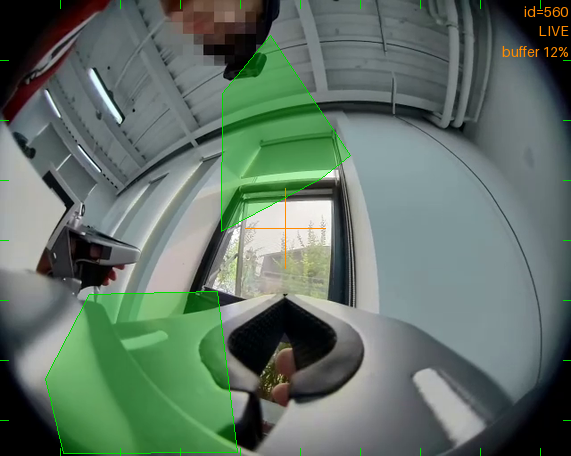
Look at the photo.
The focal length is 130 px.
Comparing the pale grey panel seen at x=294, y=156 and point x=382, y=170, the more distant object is the pale grey panel seen at x=294, y=156.
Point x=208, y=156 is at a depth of 1.519 metres.
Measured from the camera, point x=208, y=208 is 0.730 metres away.
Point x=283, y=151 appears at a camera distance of 1.131 metres.
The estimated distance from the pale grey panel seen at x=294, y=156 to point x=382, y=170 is 0.766 metres.
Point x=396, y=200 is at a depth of 0.350 metres.
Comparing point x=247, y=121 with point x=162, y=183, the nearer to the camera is point x=162, y=183.
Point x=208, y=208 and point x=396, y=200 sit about 0.880 metres from each other.
